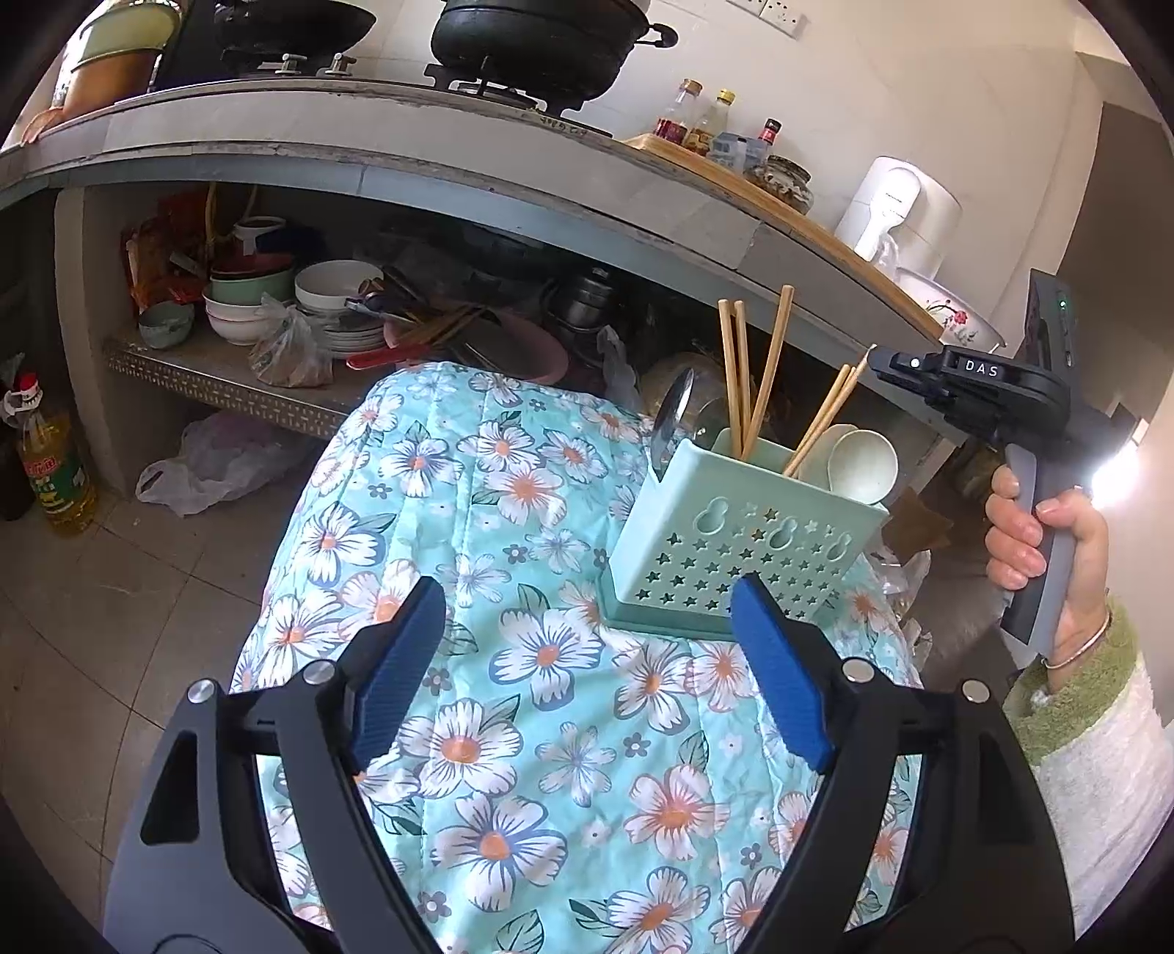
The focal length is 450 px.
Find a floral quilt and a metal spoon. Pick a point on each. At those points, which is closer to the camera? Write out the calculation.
Floral quilt: at (577, 783), depth ≈ 20.7 cm
Metal spoon: at (679, 392), depth ≈ 27.6 cm
Compare the depths: 20.7 < 27.6
Answer: floral quilt
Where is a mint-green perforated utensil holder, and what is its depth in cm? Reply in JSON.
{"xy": [719, 518], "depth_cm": 26.4}
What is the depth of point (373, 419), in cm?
37.6
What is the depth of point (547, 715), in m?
0.23
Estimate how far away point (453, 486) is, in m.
0.34
